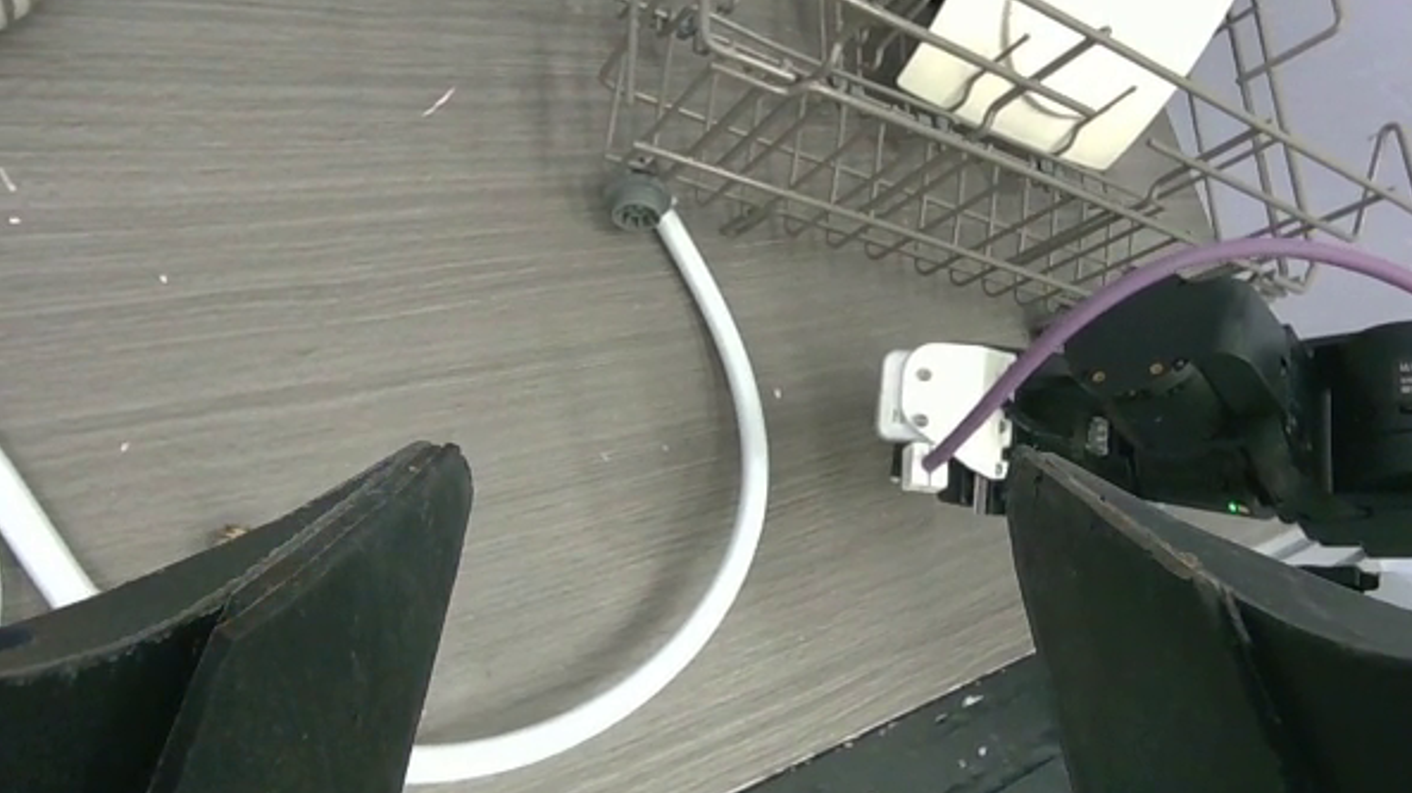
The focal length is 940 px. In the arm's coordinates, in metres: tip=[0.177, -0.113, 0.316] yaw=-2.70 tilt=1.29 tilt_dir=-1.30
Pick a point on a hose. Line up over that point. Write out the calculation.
Hose: at (753, 486)
Where the gripper would land: (379, 616)
Gap right in the picture ≈ 0.163 m
Gap up in the picture ≈ 0.066 m
Picture right, in the arm's axes = (cos(yaw), sin(yaw)) = (cos(-2.70), sin(-2.70)) = (-0.904, -0.427)
Picture up, in the arm's axes = (-sin(yaw), cos(yaw)) = (0.427, -0.904)
Move = gap right × picture right + gap up × picture up = 0.163 × (-0.904, -0.427) + 0.066 × (0.427, -0.904) = (-0.119, -0.129) m
Goal = tip + move = (0.177, -0.113) + (-0.119, -0.129) = (0.058, -0.242) m
Length of the move = √((-0.119)² + (-0.129)²) = 0.176 m
Lined up before moving (within 0.02 m)? 0.176 ≥ 0.02, so no
